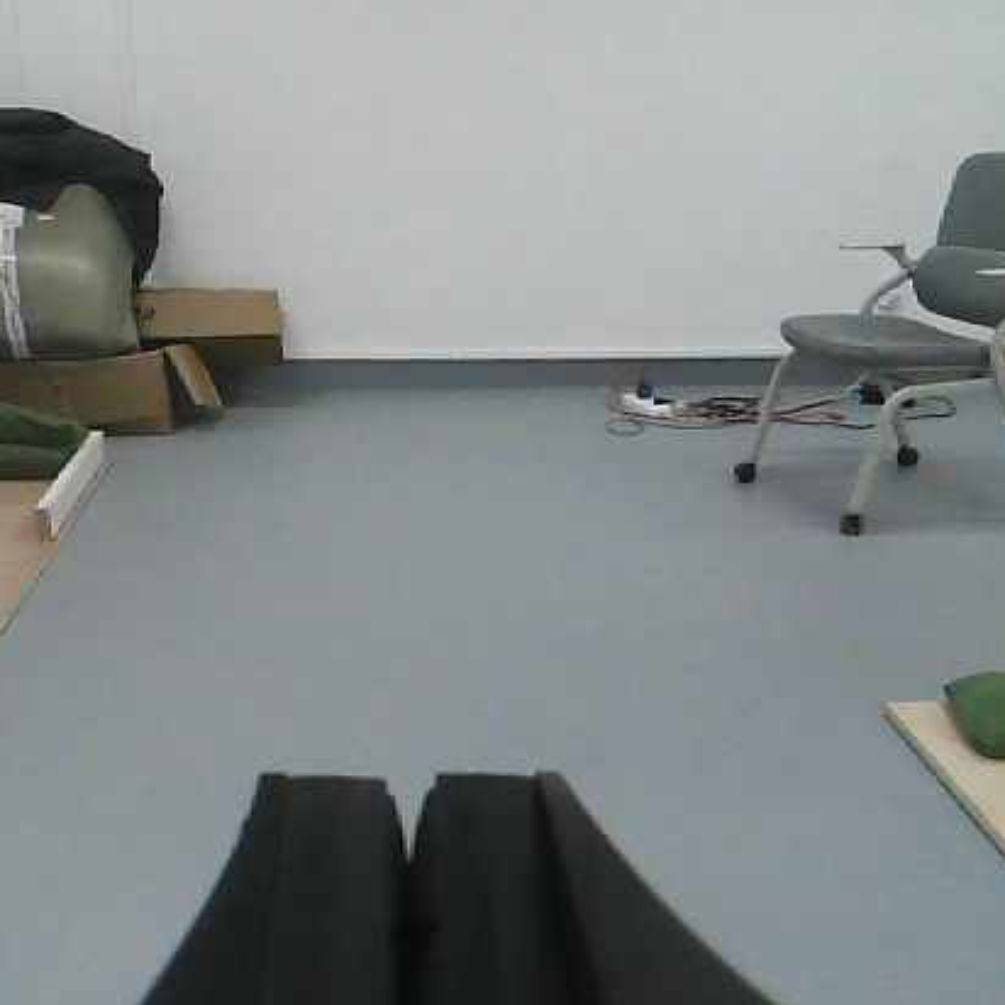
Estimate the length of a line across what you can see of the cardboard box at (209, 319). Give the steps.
Actual size ≈ 23.5 cm
Edges: (209, 291), (209, 367)
Size in the image = 367 - 291 = 76 px
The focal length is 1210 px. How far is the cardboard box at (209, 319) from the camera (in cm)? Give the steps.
Depth = focal length × actual size / size in the image = 1210 × 23.5 / 76 = 374.1 cm
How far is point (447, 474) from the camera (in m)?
3.25
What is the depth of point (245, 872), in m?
0.11
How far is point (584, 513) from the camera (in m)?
2.97
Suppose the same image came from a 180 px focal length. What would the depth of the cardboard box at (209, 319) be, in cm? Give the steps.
Depth = focal length × actual size / size in the image = 180 × 23.5 / 76 = 55.7 cm
